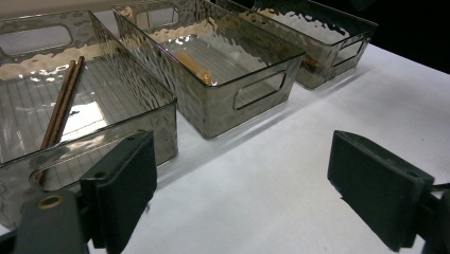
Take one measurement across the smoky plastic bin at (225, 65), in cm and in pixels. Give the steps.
True span ≈ 26.9 cm
Edge pixels: (118, 26), (276, 104)
Span in the image = √((276 - 118)² + (104 - 26)²) = 176 px
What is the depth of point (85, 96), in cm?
30.8
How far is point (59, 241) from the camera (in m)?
0.047
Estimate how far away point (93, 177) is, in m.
0.064
